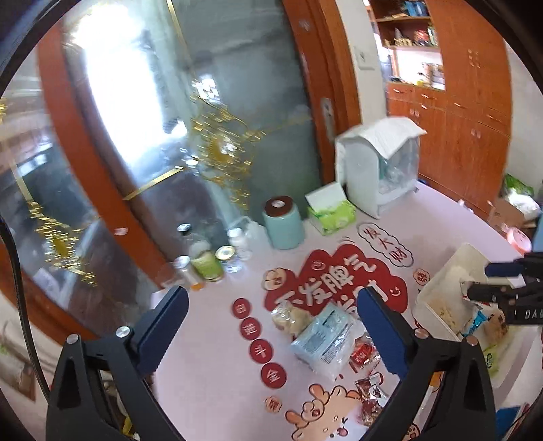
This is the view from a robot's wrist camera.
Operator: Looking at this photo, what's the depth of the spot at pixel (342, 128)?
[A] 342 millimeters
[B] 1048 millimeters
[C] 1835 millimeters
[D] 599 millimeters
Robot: [D] 599 millimeters
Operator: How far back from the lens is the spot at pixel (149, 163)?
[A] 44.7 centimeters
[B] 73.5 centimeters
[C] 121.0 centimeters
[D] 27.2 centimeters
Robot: [A] 44.7 centimeters
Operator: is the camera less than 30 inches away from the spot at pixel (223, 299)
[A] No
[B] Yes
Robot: [B] Yes
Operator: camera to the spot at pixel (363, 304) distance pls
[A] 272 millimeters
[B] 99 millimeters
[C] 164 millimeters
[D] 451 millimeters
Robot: [B] 99 millimeters
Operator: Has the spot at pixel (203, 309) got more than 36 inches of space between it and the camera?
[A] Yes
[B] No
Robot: [B] No
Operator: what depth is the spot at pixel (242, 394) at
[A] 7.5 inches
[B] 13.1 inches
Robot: [B] 13.1 inches
